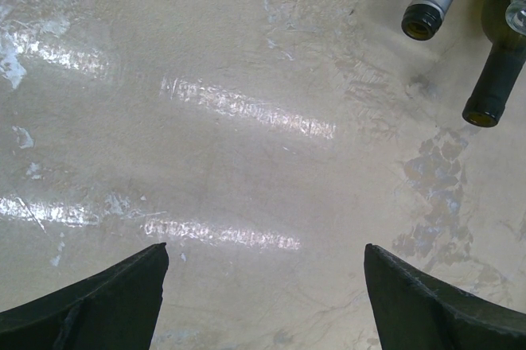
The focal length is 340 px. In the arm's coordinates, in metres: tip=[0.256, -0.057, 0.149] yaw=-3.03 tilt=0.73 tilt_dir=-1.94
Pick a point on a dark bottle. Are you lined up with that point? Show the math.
Dark bottle: at (513, 45)
Where the gripper would land if lowered straight down: (205, 190)
Error right in the image: about 0.251 m
Error up in the image: about 0.121 m
Image right, in the arm's axes = (cos(yaw), sin(yaw)) = (cos(-3.03), sin(-3.03)) = (-0.994, -0.111)
Image up, in the arm's axes = (-sin(yaw), cos(yaw)) = (0.111, -0.994)
Move = error right * image right + error up * image up = 0.251 * (-0.994, -0.111) + 0.121 * (0.111, -0.994) = (-0.236, -0.148) m
Goal = tip + move = (0.256, -0.057) + (-0.236, -0.148) = (0.020, -0.205) m
Length of the move = sqrt((-0.236)^2 + (-0.148)^2) = 0.279 m
Lined up (within 0.02 m)? 0.279 >= 0.02, so no
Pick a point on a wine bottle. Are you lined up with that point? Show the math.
Wine bottle: at (425, 19)
Where the gripper would land if lowered straight down: (205, 190)
Error right in the image: about 0.153 m
Error up in the image: about 0.130 m
Image right, in the arm's axes = (cos(yaw), sin(yaw)) = (cos(-3.03), sin(-3.03)) = (-0.994, -0.111)
Image up, in the arm's axes = (-sin(yaw), cos(yaw)) = (0.111, -0.994)
Move = error right * image right + error up * image up = 0.153 * (-0.994, -0.111) + 0.130 * (0.111, -0.994) = (-0.138, -0.146) m
Goal = tip + move = (0.256, -0.057) + (-0.138, -0.146) = (0.118, -0.203) m
Length of the move = sqrt((-0.138)^2 + (-0.146)^2) = 0.201 m
Lined up (within 0.02 m)? 0.201 >= 0.02, so no
